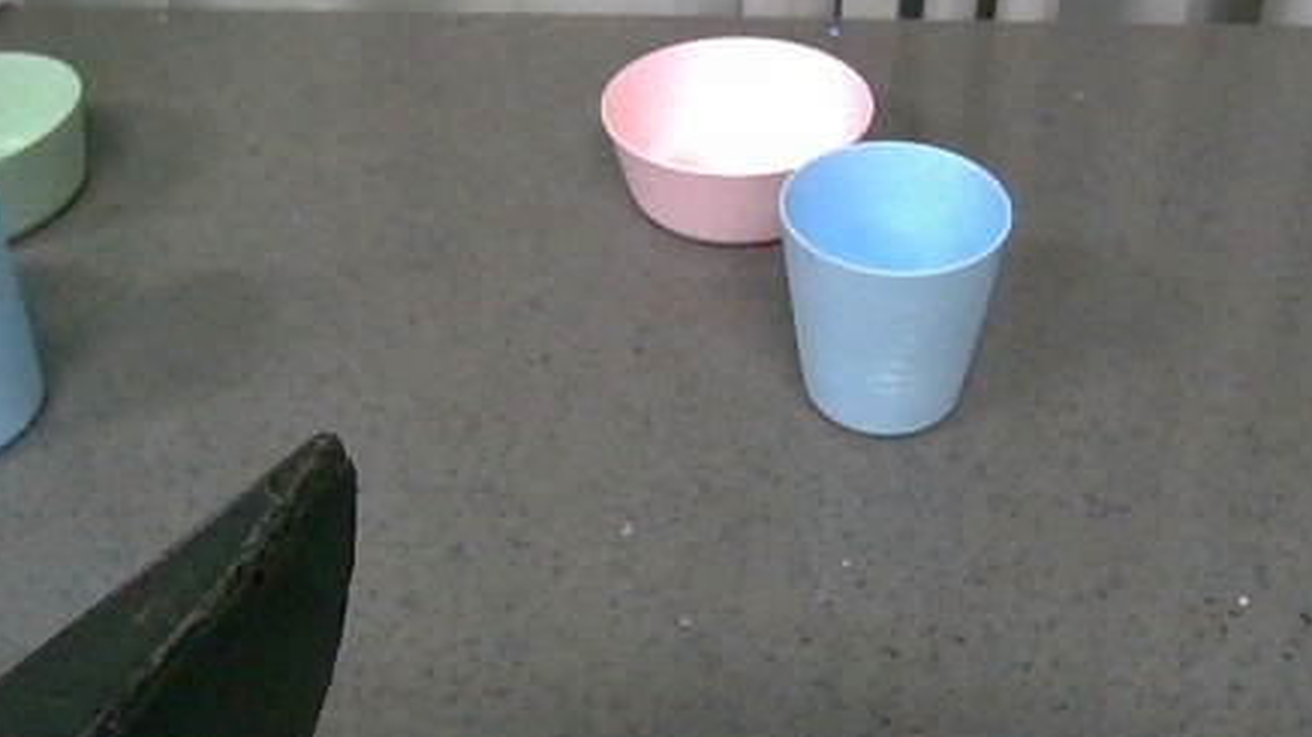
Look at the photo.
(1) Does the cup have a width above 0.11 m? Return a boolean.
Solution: false
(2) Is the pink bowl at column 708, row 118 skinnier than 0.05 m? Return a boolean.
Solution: false
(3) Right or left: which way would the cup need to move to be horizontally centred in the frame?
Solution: left
